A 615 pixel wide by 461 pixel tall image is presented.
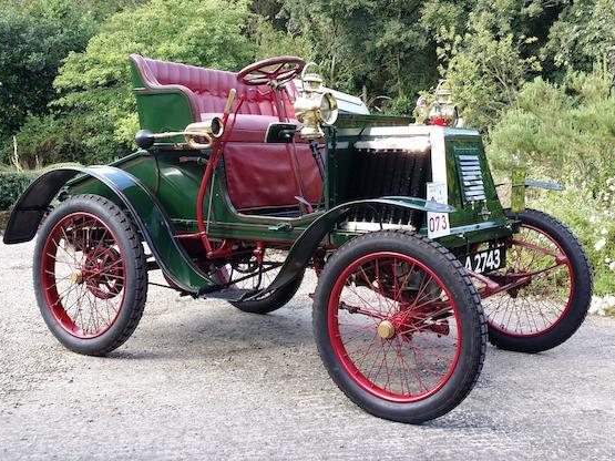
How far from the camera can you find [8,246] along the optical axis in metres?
8.23

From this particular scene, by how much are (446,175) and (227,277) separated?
2371mm

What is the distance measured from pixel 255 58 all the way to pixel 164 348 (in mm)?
15986

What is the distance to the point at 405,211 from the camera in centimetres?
326

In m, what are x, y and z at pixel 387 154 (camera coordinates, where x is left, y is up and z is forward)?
(-0.41, 0.39, 3.41)

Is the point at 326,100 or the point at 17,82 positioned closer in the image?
the point at 326,100

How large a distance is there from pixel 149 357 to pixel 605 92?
598cm

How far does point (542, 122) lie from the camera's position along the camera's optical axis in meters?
7.65

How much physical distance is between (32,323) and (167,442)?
2346mm

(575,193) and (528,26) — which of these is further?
(528,26)

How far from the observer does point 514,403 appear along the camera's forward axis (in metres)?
3.13

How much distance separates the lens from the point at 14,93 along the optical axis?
18566 millimetres

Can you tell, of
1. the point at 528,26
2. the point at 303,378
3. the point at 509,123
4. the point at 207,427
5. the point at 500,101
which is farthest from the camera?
the point at 528,26

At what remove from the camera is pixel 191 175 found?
3869 mm

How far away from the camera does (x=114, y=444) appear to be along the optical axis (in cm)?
267

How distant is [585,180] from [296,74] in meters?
3.95

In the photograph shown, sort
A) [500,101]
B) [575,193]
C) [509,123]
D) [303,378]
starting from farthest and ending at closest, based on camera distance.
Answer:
1. [500,101]
2. [509,123]
3. [575,193]
4. [303,378]

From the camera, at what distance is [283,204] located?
403 centimetres

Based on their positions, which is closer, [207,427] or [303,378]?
[207,427]

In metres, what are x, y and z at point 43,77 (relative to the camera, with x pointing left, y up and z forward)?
(7.38, 4.29, 18.57)

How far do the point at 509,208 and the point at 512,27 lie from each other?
50.5 feet

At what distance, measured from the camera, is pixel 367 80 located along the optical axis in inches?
873

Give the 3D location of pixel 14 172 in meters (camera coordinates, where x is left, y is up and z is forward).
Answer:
(4.83, 0.96, 10.96)
